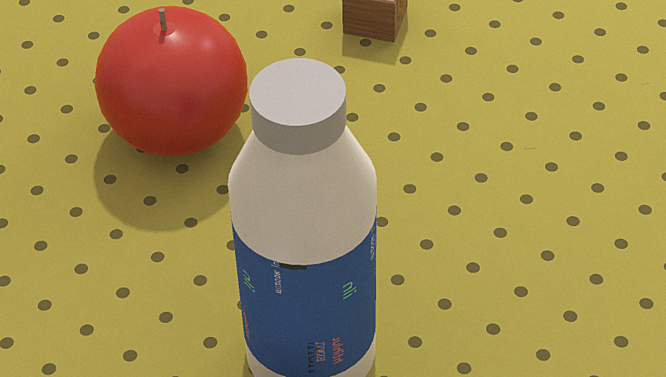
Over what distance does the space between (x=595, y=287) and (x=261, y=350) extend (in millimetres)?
139

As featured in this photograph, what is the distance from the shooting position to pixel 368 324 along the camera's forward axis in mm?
511

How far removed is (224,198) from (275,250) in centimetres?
13.6

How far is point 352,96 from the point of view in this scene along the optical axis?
2.073ft

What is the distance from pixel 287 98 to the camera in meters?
0.437

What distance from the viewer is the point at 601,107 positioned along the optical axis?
624 millimetres

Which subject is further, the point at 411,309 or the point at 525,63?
the point at 525,63

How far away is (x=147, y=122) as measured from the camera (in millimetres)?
573

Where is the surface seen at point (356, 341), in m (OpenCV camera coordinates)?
(0.008, 0.055, 0.508)

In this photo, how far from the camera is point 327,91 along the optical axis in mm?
439

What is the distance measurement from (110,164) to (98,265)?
55 mm

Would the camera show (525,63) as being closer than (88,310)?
No

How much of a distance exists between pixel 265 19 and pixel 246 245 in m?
0.220

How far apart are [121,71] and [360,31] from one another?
0.131 metres

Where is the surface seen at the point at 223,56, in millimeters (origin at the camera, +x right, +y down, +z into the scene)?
(-45, -54, 578)

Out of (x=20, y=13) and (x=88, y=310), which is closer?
(x=88, y=310)

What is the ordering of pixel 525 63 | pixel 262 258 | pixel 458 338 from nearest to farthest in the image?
pixel 262 258, pixel 458 338, pixel 525 63

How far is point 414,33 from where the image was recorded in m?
0.659

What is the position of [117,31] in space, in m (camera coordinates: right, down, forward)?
(-0.089, -0.065, 0.585)

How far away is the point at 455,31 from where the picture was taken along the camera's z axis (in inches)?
25.96

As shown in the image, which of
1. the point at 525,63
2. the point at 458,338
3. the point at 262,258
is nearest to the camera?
the point at 262,258

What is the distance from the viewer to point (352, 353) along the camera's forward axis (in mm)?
511

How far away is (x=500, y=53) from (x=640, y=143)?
0.080 m
